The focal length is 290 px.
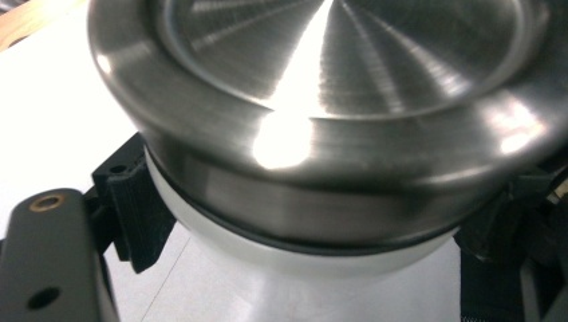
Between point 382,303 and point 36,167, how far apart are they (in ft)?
0.980

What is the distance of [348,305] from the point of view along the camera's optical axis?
0.657ft

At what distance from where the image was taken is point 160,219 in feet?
0.286

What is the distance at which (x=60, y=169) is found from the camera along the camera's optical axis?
24.5 cm

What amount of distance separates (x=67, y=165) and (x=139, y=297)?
13.6cm

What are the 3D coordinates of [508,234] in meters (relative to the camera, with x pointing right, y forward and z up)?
(0.058, 0.074, -0.019)

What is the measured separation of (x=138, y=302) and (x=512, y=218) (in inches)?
8.28

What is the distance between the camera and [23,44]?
1.117ft

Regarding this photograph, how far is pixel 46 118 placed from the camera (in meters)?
0.277

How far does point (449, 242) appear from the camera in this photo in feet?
0.769

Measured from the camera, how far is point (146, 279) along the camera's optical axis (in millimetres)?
200

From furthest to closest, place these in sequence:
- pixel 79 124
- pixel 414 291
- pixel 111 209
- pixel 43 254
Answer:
pixel 79 124 → pixel 414 291 → pixel 111 209 → pixel 43 254

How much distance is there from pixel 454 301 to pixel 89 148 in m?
0.324

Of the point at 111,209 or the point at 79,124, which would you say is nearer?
the point at 111,209

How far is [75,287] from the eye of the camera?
0.164 feet

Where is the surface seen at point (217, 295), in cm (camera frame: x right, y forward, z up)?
(-4.4, 19.7, -9.2)

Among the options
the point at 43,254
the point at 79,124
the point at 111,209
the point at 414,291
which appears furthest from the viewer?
the point at 79,124

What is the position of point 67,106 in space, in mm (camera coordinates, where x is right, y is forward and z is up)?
(-216, 288, 54)

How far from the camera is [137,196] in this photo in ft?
0.249

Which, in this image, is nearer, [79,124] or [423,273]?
[423,273]

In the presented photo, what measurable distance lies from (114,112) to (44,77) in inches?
4.00

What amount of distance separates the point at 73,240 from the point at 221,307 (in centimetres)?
15.7
